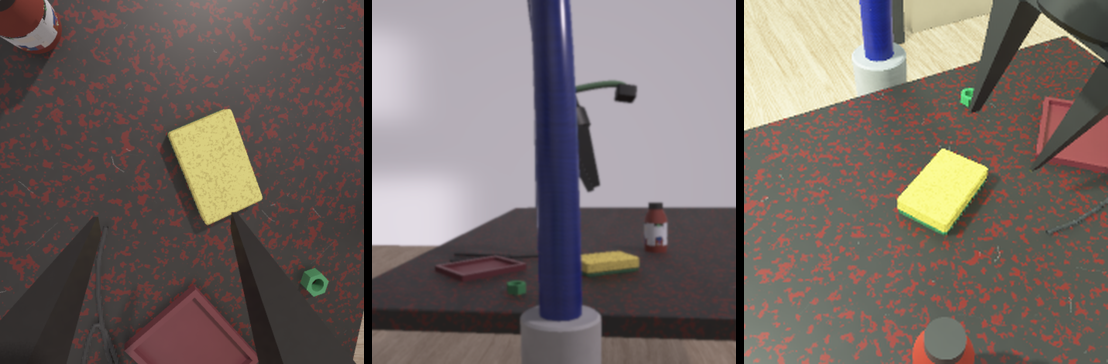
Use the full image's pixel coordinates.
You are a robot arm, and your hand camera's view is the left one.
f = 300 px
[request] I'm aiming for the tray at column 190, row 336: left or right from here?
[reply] right
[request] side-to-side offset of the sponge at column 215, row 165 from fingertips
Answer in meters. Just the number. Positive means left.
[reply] -0.045
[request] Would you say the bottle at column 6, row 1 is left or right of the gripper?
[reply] left
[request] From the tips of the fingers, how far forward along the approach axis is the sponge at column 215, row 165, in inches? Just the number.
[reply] 4.8
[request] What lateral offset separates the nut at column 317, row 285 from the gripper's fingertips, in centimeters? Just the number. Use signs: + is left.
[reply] -17.5
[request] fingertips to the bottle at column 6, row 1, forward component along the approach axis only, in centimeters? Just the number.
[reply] 6.6
